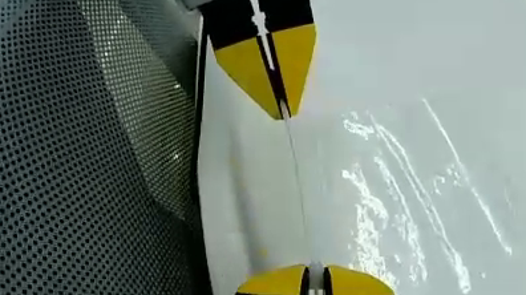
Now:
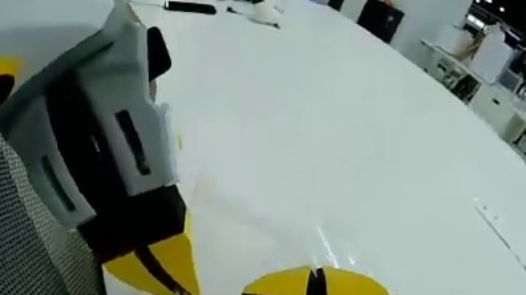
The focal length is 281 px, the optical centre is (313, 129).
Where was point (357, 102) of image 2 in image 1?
[477, 14]
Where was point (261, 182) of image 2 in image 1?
[390, 64]
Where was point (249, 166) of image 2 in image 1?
[376, 47]
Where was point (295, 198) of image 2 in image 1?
[427, 86]
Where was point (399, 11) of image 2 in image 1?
out of view
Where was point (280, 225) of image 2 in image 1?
[413, 110]
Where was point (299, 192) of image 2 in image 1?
[431, 80]
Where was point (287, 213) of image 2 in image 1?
[420, 99]
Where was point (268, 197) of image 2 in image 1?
[399, 80]
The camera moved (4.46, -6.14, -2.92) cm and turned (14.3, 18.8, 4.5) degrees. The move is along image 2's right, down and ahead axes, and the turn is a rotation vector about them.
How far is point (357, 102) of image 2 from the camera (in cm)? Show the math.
Same point in image 1: (477, 14)
Lens distortion: too large to triangulate
Depth ≈ 62.2 cm
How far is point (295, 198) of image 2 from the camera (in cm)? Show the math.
Same point in image 1: (427, 86)
Lens distortion: too large to triangulate
Depth ≈ 33.2 cm
